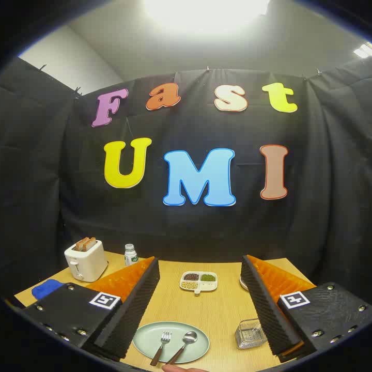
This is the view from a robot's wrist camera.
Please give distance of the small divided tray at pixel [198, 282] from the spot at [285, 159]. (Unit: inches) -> Around 30.4 in, point to point.
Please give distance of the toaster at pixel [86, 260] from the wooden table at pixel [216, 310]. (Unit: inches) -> Around 21.0 in, point to point.
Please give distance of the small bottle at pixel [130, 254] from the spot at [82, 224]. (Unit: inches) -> Around 23.2 in, point to point.
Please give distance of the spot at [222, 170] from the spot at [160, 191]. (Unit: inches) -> Around 13.0 in, point to point.
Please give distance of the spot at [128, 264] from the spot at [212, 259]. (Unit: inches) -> Around 17.0 in, point to point.
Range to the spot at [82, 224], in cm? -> Close to 96.1 cm.
